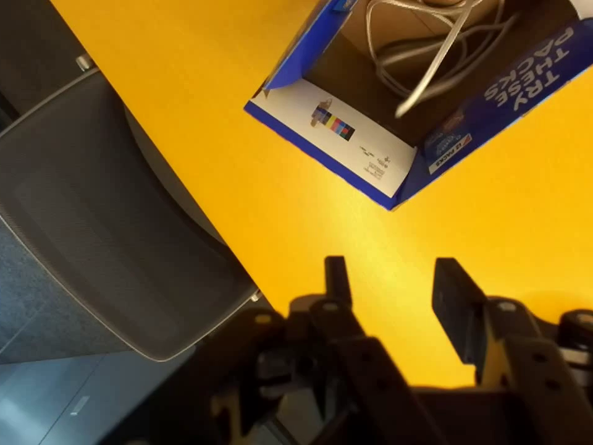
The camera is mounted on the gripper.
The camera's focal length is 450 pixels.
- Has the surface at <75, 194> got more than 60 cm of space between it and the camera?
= yep
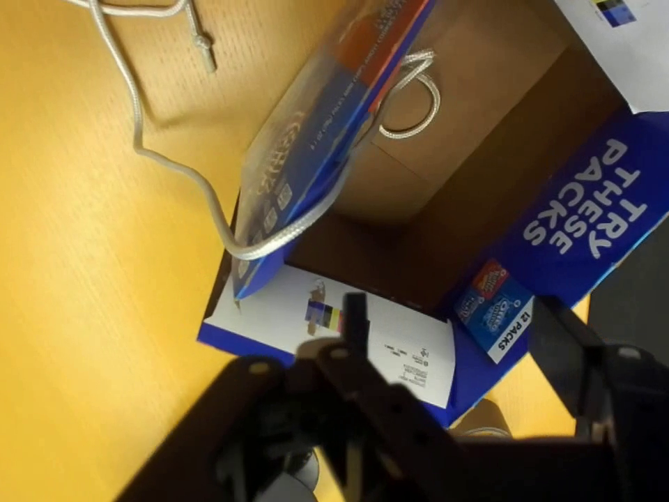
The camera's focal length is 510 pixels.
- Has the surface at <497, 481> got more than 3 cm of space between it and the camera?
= yep
